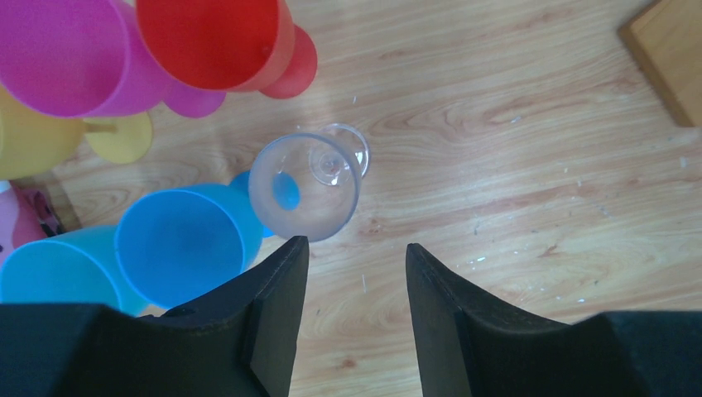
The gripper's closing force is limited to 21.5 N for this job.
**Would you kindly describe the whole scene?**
Several colourful cups with stems and bases stand on a light wooden surface, including red, yellow, blue and clear ones. Two dark gripper fingers reach in from the bottom edge, and part of a brown wooden object shows at the upper right.

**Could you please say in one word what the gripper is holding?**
Nothing

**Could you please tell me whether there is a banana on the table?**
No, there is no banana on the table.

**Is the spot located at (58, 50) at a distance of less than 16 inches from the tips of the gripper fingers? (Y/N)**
Y

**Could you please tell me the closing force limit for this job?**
The closing force limit is 21.5 N.

